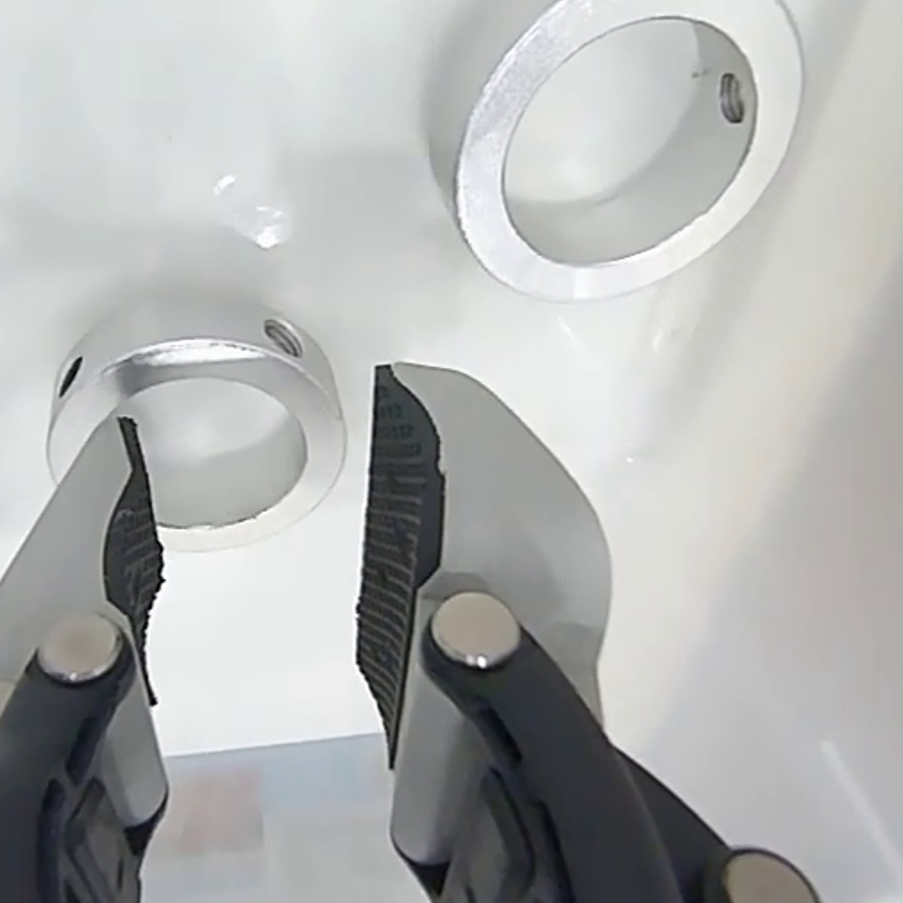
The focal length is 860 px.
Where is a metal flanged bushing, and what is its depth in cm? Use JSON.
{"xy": [213, 455], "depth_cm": 16.8}
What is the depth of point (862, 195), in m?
0.14
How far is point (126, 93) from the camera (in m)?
0.12
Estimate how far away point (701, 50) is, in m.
0.12
